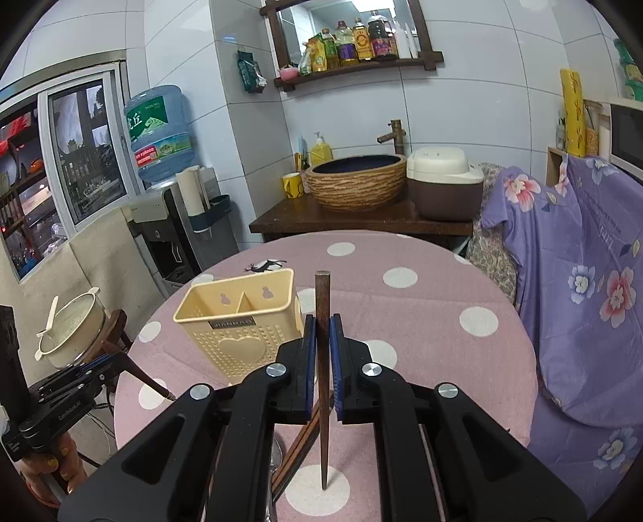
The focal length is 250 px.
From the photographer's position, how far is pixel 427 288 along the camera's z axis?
0.432m

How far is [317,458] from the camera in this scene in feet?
0.708

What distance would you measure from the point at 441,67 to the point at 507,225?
738mm

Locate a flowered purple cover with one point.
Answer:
(583, 281)

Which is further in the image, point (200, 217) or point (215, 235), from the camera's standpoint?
point (215, 235)

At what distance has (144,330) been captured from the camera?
460 mm

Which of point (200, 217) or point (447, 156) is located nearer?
point (447, 156)

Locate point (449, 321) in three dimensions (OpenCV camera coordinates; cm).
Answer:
(20.6, 10.1, 35.5)

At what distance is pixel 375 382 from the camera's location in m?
0.073

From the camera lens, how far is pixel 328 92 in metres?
0.953

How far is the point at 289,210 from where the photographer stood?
967 mm

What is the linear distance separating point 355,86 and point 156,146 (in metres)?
0.865

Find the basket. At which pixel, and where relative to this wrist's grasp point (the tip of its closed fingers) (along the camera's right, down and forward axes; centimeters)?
[237,329], offset (-9.1, 3.8, 11.5)

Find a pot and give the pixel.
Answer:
(72, 329)

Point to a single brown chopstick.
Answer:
(322, 386)

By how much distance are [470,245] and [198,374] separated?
75.6cm

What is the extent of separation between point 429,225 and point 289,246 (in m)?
0.406

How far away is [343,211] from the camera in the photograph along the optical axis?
83.0 centimetres

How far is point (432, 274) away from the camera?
46.3cm

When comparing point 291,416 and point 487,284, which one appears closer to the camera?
point 291,416

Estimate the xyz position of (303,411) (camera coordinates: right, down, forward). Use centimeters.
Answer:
(-0.6, 4.6, 6.5)
